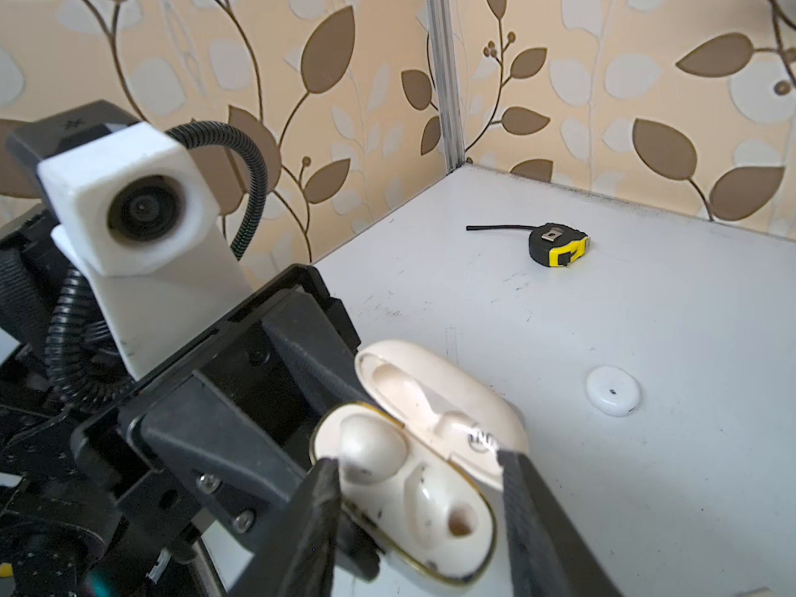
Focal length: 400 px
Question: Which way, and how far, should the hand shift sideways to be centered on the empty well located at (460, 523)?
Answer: Approximately 1.0 cm to the right.

